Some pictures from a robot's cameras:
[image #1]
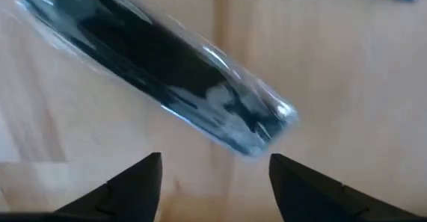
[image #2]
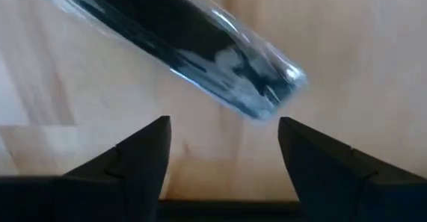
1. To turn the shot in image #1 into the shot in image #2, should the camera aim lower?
yes
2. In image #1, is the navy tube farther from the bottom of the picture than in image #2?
no
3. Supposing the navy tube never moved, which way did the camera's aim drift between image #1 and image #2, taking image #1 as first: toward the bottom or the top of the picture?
the bottom
